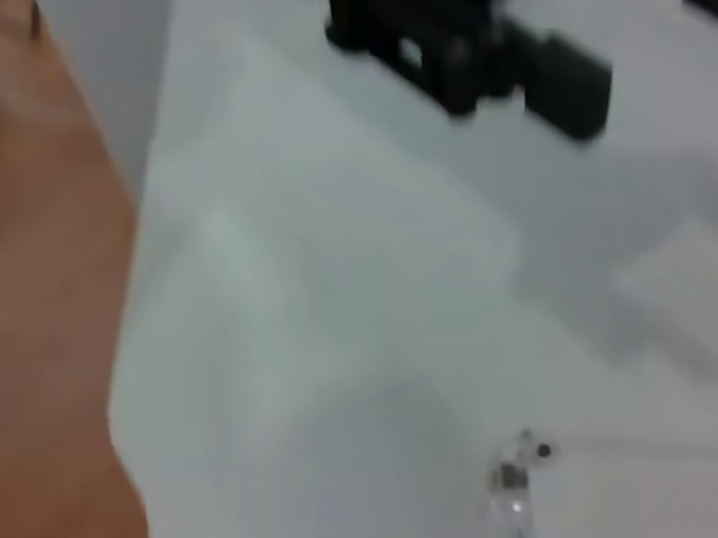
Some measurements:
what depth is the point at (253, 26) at 49.2 cm
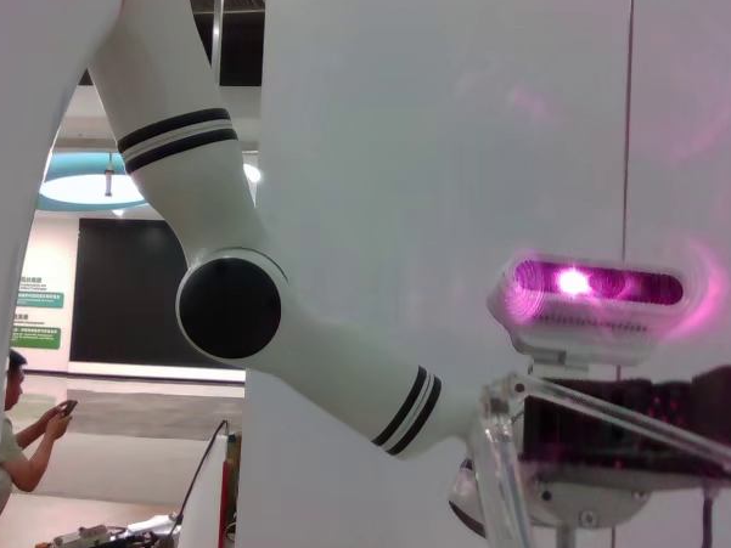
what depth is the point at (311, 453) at 80.1 cm
